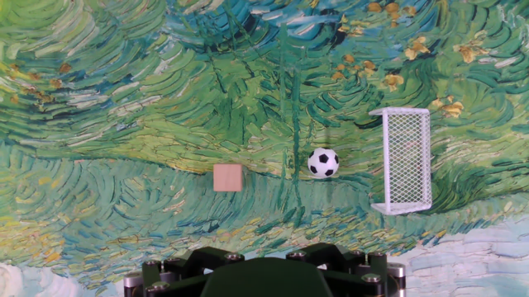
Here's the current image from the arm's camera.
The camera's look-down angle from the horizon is 90 degrees.
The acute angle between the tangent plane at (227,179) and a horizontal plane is 1 degree.
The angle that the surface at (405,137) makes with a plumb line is 87 degrees.
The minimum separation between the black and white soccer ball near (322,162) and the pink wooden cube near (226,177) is 0.075 metres.
